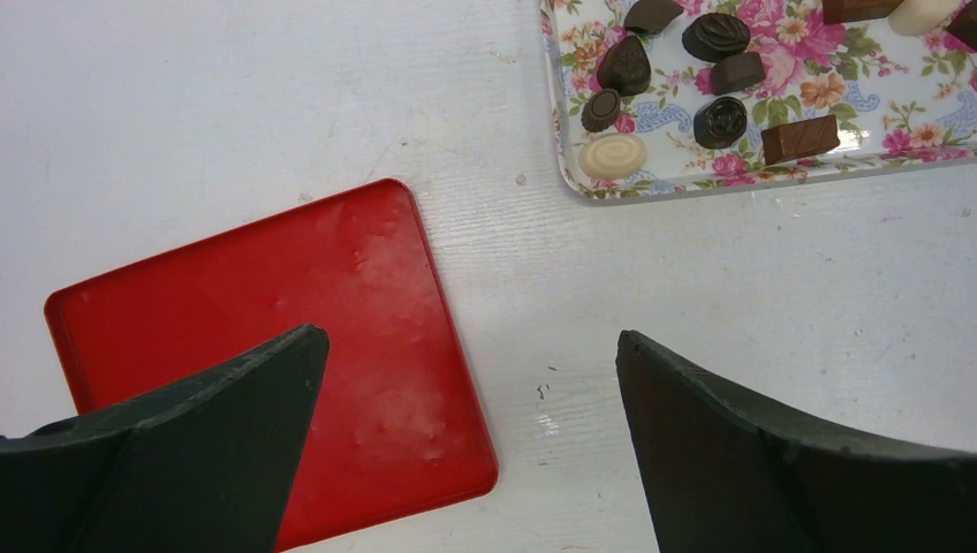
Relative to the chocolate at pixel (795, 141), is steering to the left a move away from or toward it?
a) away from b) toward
a)
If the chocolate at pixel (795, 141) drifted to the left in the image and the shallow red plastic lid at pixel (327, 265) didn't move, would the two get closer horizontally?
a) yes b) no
a)
